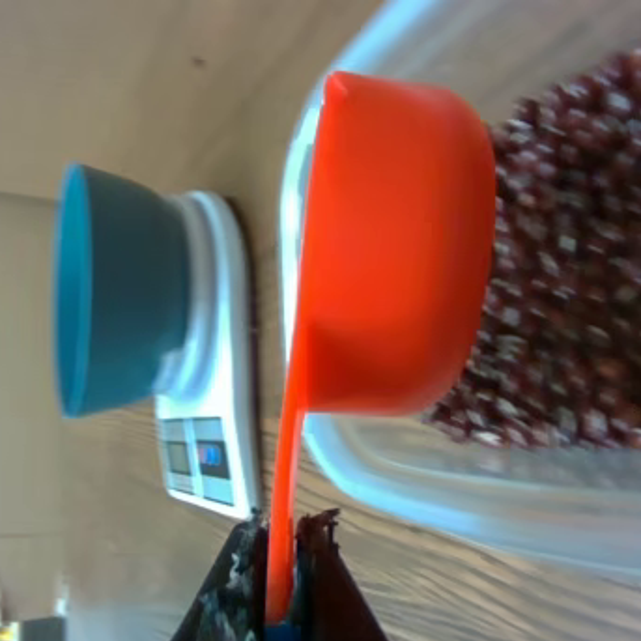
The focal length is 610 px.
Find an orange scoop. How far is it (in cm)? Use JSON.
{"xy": [402, 176], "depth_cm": 9.6}
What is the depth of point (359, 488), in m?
0.15
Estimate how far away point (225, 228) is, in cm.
38.3
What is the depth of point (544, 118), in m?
0.15
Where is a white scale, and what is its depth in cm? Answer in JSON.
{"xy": [208, 398], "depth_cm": 39.0}
